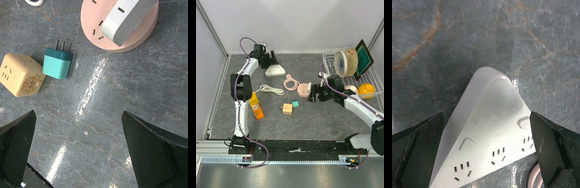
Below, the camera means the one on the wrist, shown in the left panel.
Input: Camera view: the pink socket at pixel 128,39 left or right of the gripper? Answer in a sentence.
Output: Aligning the TCP with the pink socket at pixel 128,39 requires a shift to the right.
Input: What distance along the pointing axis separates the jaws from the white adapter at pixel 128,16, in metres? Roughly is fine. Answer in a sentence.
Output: Along the gripper's pointing direction, the white adapter at pixel 128,16 lies ahead of the fingertips by 0.07 metres.
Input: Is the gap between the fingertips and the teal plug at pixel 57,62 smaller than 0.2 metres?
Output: Yes.
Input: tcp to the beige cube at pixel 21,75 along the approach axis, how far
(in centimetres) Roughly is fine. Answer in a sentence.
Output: To be level with the beige cube at pixel 21,75, the gripper must still advance 10 centimetres.
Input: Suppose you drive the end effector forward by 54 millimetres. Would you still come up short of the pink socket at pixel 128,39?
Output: Yes.
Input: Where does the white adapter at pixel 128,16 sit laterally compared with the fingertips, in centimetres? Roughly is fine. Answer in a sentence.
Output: In the left-right direction, the white adapter at pixel 128,16 is displaced from the claw by 5 centimetres right.
